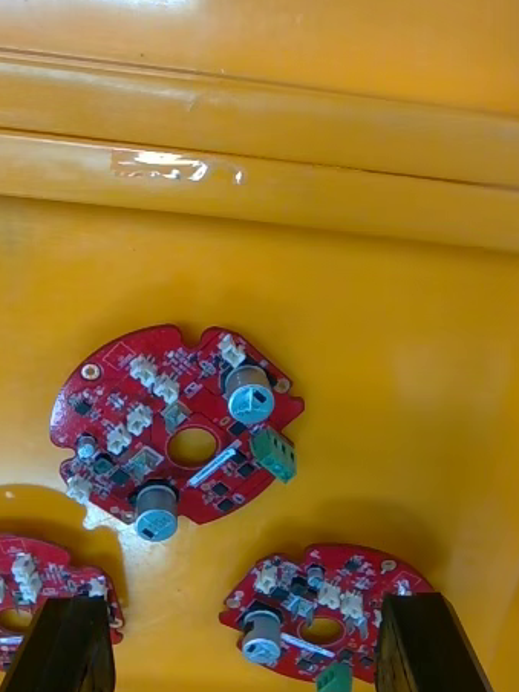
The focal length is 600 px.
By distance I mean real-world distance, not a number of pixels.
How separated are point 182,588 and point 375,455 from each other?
104 millimetres

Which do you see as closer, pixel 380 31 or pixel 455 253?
pixel 380 31

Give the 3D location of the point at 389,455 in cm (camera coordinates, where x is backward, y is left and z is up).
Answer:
(-24.7, -5.3, -4.4)

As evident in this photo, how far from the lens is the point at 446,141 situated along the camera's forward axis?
141 millimetres

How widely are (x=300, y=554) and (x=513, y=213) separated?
17.4cm

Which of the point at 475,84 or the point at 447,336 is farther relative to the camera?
the point at 447,336

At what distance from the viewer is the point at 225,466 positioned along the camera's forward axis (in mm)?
239

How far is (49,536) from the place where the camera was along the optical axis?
9.97 inches

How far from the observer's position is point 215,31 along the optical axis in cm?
18.8

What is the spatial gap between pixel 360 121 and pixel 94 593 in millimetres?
212

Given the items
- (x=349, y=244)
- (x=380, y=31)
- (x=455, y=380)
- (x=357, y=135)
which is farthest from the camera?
(x=455, y=380)

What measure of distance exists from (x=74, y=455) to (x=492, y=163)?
173 mm

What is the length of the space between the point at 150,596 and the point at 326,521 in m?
0.086

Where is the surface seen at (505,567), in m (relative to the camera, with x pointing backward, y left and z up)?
(-0.271, -0.110, -0.099)

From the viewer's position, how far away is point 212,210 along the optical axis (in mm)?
146

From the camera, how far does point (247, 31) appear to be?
0.188m

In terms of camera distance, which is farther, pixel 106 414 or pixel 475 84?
pixel 106 414

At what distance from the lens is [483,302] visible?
0.224m

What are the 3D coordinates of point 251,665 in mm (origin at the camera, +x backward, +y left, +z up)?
(-286, 4, -151)

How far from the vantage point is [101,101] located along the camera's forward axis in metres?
0.135

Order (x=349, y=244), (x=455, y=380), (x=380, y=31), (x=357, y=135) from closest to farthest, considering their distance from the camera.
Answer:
(x=357, y=135) < (x=380, y=31) < (x=349, y=244) < (x=455, y=380)

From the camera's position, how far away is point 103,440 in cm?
22.3
